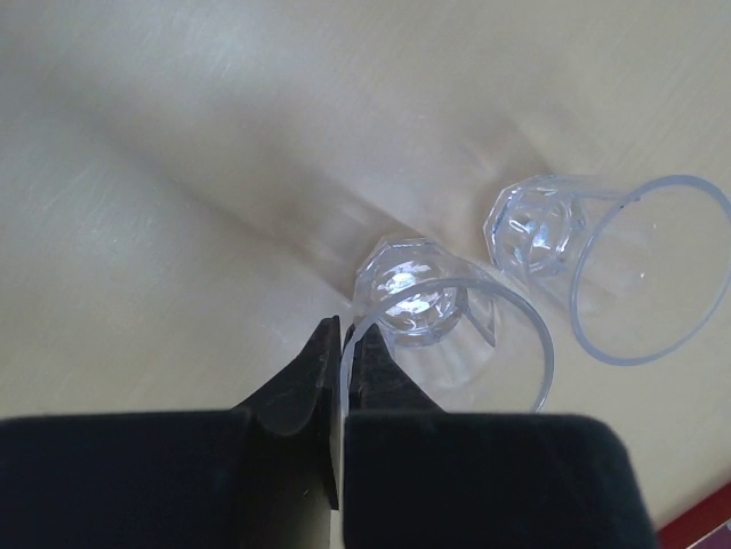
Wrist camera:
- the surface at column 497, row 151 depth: 0.188 metres
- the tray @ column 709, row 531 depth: 0.300 metres
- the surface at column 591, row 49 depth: 0.184 metres
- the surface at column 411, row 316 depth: 0.197 metres
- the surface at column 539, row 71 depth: 0.181 metres
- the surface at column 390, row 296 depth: 0.192 metres
